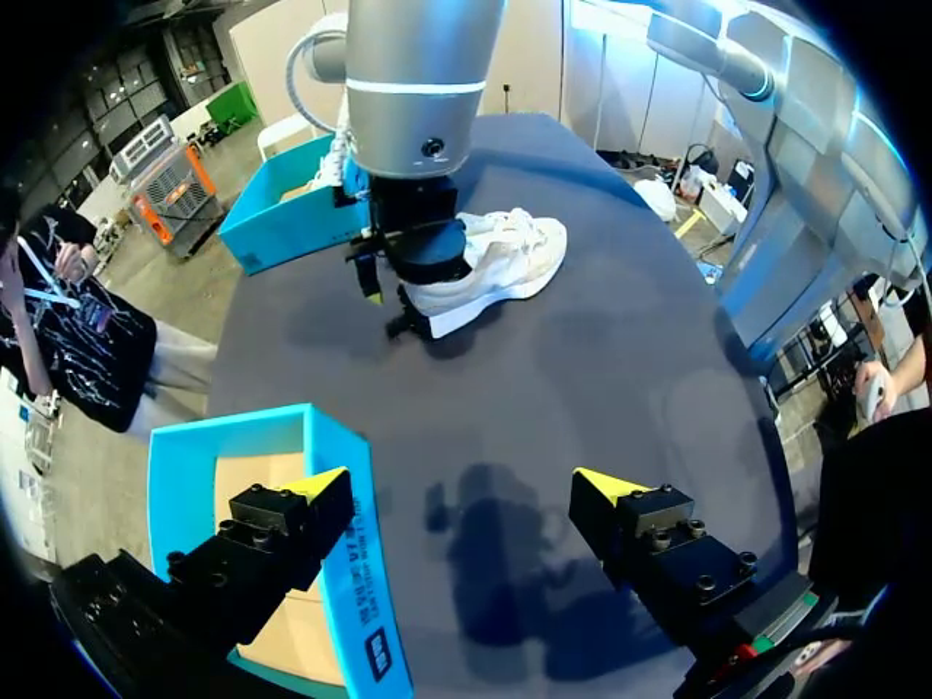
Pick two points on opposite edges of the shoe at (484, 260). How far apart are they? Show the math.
Real size: about 13.8 cm
Opposite edges: (463, 213), (503, 301)
Apparent size = sqrt((503 - 463)^2 + (301 - 213)^2) = 97 px
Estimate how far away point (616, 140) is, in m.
1.865
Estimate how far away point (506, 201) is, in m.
0.582
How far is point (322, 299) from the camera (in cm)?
49.8
